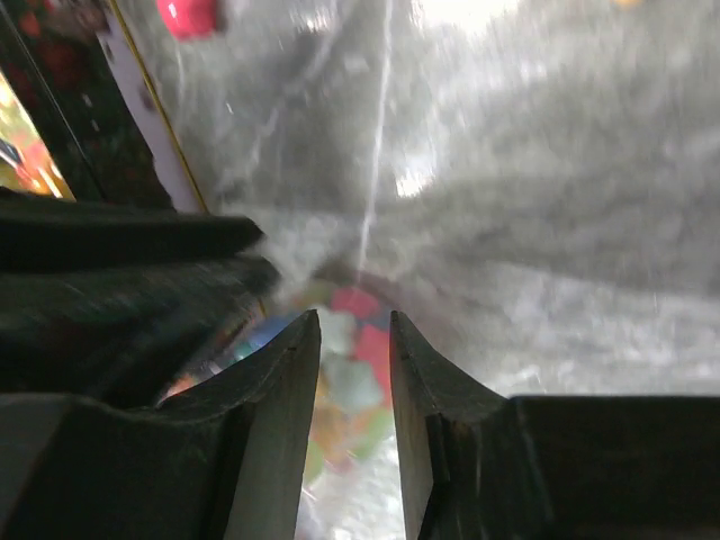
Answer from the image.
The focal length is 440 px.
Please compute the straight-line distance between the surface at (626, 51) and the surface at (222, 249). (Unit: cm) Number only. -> 14.4
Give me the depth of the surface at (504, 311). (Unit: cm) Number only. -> 17.0
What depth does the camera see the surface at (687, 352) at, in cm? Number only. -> 14.3
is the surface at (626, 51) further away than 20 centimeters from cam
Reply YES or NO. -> NO
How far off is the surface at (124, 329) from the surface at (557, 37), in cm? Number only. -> 14.5
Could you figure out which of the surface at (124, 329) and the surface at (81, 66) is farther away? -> surface at (81, 66)
